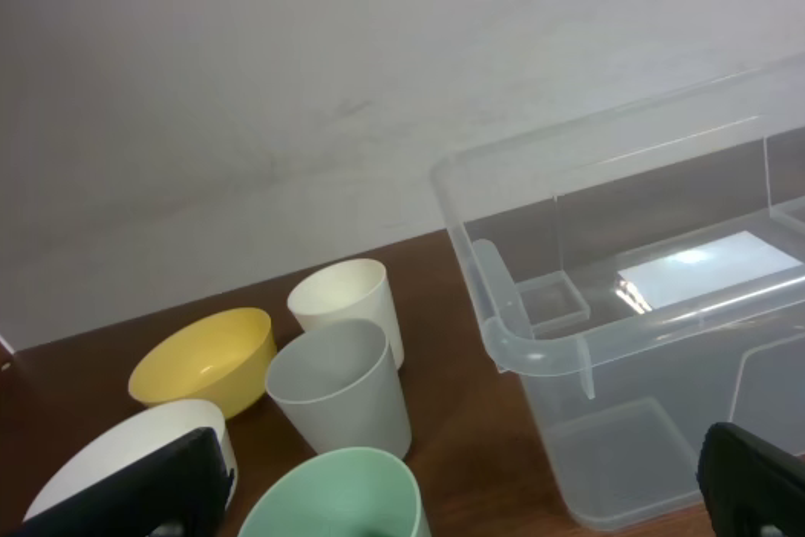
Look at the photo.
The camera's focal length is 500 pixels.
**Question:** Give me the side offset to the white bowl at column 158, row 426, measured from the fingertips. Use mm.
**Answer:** Probably 224 mm left.

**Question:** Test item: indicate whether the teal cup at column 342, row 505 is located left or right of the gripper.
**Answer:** For the teal cup at column 342, row 505, it's left.

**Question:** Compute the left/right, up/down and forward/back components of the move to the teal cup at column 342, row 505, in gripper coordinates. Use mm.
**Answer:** Shift 59 mm left, 127 mm down and 91 mm forward.

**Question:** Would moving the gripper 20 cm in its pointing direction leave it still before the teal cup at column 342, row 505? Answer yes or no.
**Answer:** no

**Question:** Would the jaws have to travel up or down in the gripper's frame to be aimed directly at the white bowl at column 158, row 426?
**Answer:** Move the gripper down.

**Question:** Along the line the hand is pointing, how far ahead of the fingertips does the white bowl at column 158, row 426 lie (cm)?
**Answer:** It's 20.1 cm.

